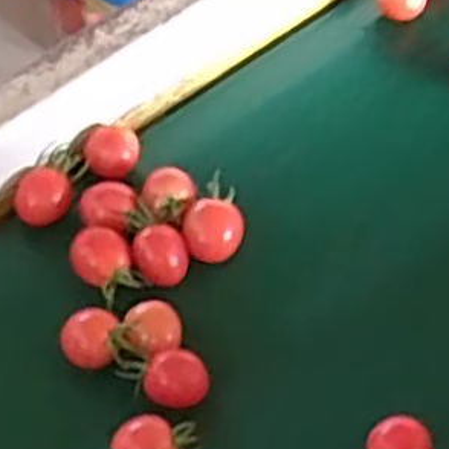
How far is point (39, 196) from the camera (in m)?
0.54
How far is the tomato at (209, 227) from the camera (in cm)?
53.4
